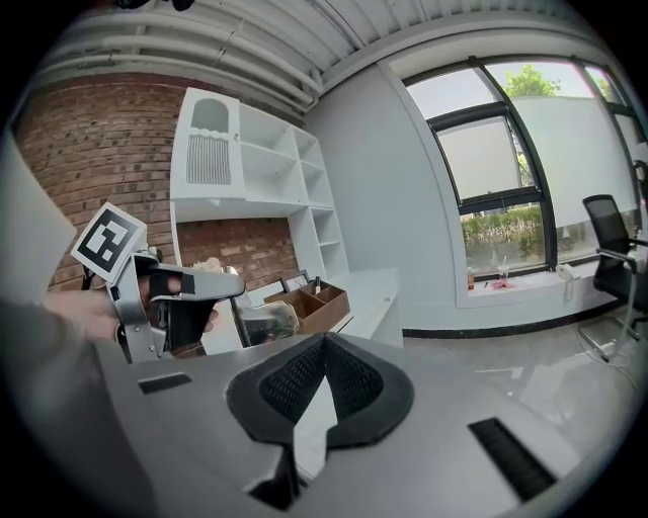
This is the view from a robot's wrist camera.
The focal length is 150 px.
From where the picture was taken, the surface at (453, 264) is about 97.5 cm away.
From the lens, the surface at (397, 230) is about 119.2 cm away.
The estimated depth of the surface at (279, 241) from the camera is 109.8 cm.
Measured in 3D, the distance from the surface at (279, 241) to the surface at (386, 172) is 104.5 cm.
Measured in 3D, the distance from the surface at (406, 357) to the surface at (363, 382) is 2.6 cm.
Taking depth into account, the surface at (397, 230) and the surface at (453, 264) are 52.4 cm apart.
